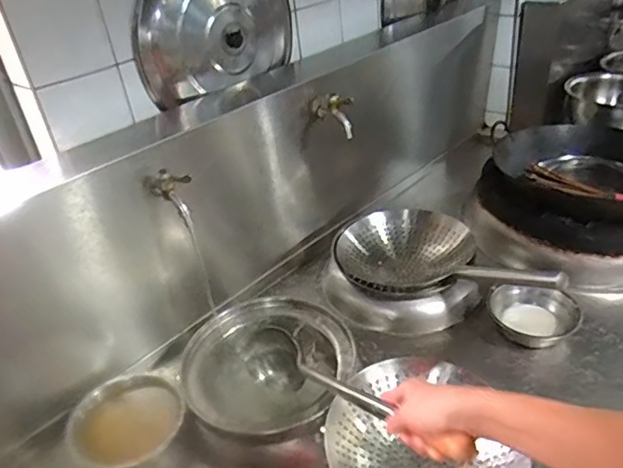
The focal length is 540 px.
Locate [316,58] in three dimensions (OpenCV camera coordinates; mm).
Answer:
(12, -434, 1336)

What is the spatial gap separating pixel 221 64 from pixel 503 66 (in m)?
0.967

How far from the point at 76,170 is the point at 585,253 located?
3.402ft

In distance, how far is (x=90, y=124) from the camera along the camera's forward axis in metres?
0.955

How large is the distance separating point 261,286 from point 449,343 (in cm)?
45.2

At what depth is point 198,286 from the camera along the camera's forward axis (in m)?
1.200

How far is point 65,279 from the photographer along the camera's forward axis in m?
1.075

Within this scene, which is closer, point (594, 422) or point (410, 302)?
point (594, 422)

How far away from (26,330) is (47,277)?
0.107 meters

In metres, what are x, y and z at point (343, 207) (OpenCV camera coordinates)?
(0.108, -0.090, 1.830)

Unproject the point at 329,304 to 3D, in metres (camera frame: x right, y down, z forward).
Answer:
(0.039, 0.156, 1.191)

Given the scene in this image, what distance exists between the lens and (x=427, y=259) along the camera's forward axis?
1.234 metres

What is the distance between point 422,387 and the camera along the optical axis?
0.577 metres

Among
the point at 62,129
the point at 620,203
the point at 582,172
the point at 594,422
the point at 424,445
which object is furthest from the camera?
the point at 582,172

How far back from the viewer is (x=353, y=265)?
1187 millimetres

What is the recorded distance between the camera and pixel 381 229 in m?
1.264

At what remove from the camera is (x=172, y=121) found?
106.9 centimetres

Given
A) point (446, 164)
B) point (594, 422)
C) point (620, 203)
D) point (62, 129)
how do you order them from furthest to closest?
point (446, 164)
point (620, 203)
point (62, 129)
point (594, 422)

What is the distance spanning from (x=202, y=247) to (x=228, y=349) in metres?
0.350

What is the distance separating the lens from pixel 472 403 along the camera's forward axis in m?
0.529

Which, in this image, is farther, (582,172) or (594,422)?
(582,172)

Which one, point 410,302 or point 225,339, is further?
point 410,302

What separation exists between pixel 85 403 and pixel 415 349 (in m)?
0.604
